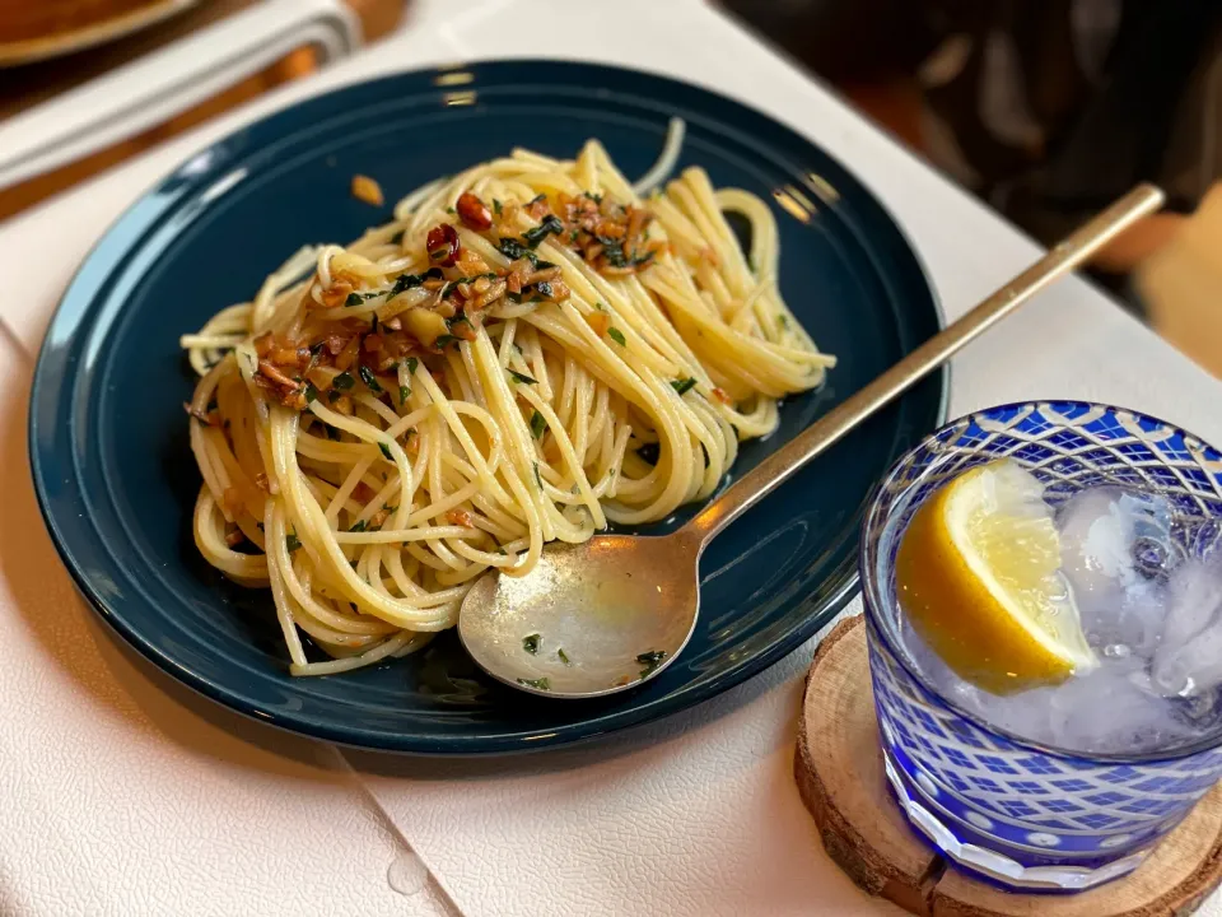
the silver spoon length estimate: 0.19 m
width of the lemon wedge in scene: 0.03 m
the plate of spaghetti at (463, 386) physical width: 0.23 m
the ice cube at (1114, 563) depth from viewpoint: 0.38 m
